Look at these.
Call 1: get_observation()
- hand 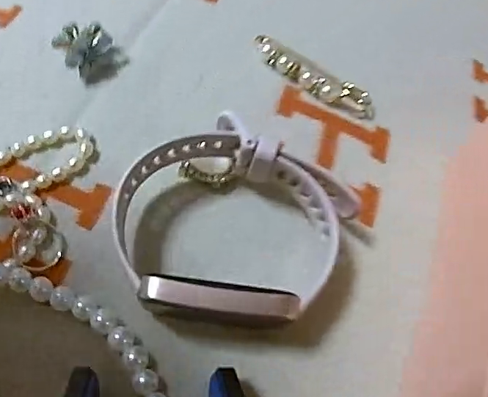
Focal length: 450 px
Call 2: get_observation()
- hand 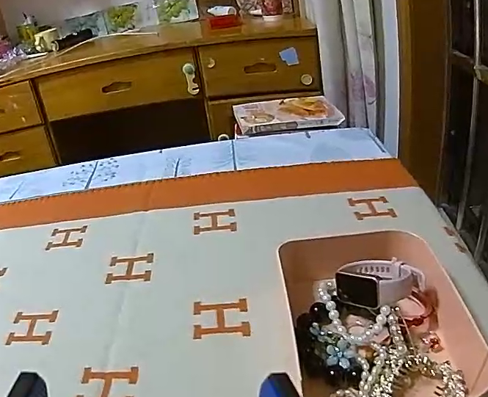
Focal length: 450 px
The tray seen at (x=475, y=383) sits 26.0 centimetres from the camera.
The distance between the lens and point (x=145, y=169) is 62.7 centimetres.
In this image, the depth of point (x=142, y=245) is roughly 46.2 centimetres.
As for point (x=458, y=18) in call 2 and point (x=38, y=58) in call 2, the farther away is point (x=38, y=58) in call 2.
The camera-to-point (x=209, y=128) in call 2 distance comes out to 135.0 centimetres.
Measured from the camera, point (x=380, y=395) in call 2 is 26.4 centimetres away.
